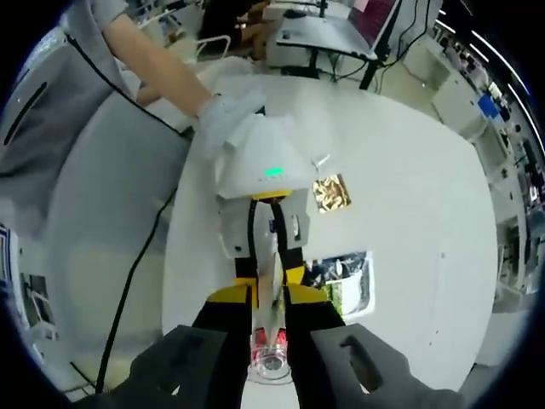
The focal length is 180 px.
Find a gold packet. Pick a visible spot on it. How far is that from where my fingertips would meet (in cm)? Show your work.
Where the fingertips would meet: pixel (284, 279), depth ≈ 12.8 cm
Gold packet: pixel (330, 192), depth ≈ 31.0 cm
Ahead = object depth − fingertip depth = 31.0 − 12.8 = 18.2 cm
Right of the fingertips ≈ 9.8 cm
Down from the fingertips ≈ -7.7 cm
Total distance = √(ahead² + right² + down²) = √(18.2² + 9.8² + (-7.7)²) = 22.1 cm
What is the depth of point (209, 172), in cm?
32.3
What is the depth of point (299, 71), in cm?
134.0
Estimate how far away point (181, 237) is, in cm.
28.6
